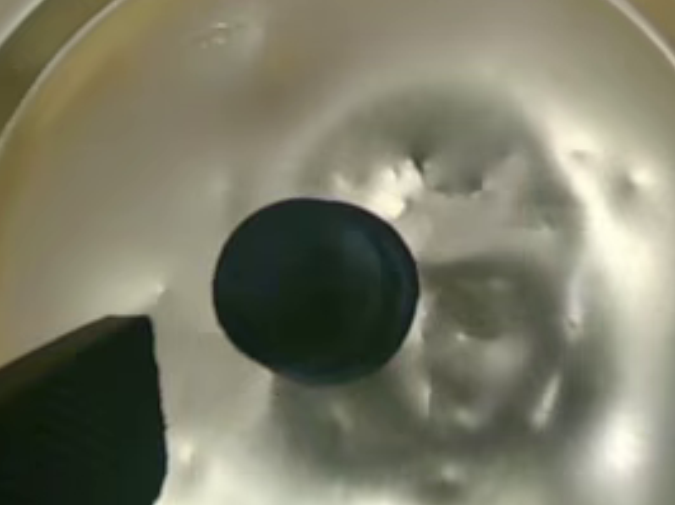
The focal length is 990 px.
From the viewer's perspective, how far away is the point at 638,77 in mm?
154

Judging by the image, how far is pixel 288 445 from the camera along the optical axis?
165 mm

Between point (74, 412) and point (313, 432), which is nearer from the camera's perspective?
point (74, 412)

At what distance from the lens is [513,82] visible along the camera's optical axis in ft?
0.517

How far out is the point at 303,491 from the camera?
6.47 inches

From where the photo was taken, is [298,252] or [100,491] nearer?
[100,491]

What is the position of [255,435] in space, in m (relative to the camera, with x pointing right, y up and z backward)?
(-0.012, -0.028, -0.166)

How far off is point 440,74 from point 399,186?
1.9 centimetres

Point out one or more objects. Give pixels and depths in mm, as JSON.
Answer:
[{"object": "lid", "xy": [546, 237], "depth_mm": 157}, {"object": "black knob", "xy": [318, 288], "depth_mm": 136}]

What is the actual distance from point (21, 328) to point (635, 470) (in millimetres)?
102

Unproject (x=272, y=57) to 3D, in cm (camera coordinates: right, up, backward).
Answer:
(-1.1, 3.2, -16.5)

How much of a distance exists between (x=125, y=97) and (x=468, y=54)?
0.057 meters

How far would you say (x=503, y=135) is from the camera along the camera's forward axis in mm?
158

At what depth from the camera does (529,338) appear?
15.8 centimetres

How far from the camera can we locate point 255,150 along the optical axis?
0.542 ft

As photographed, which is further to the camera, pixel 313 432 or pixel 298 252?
pixel 313 432

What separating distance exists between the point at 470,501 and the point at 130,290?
6.4 cm

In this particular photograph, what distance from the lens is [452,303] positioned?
159mm
